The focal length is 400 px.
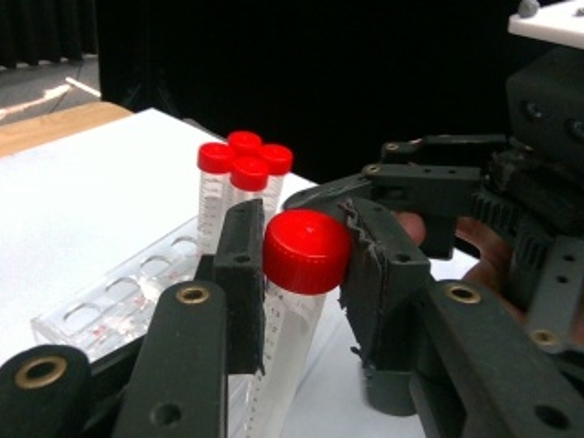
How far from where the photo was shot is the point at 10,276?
26.9 cm

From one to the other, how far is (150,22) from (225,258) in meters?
1.45

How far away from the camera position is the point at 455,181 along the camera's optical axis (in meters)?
0.18

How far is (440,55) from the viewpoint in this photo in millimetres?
926

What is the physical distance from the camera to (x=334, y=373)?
0.27 m

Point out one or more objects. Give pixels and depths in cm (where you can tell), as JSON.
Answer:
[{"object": "bright red cap", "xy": [305, 250], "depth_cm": 9.2}, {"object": "see-through rack", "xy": [126, 302]}, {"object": "clear tube", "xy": [287, 336]}]

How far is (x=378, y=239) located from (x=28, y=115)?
6.341ft

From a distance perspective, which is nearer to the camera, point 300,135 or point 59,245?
point 59,245

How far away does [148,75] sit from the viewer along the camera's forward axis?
4.473 ft

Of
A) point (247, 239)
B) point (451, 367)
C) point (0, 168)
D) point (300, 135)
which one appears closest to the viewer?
point (451, 367)

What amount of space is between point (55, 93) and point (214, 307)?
7.048ft

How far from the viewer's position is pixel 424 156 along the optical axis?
0.21 meters

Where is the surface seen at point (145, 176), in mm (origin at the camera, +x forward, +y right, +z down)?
(404, -154, -45)

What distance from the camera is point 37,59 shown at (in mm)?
1955

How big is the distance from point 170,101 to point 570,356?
1513 millimetres

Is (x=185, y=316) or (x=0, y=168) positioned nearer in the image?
(x=185, y=316)

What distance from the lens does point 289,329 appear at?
0.10 m

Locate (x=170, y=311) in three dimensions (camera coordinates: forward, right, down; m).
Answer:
(0.065, -0.020, 0.015)
